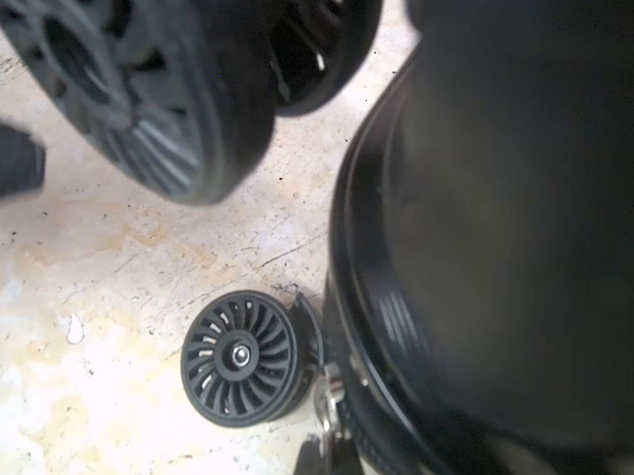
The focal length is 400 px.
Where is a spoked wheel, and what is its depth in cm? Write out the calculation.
Location: (243, 378)
Edges: (182, 379), (298, 340)
Size in pixels = √((298 - 182)² + (379 - 340)²) = 122 px
Actual size ≈ 5.1 cm
Depth = focal length · actual size / size in pixels = 400 · 5.1 / 122 = 16.7 cm
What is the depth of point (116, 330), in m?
0.219
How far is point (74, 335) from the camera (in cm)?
21.7
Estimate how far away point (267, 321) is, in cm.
16.6
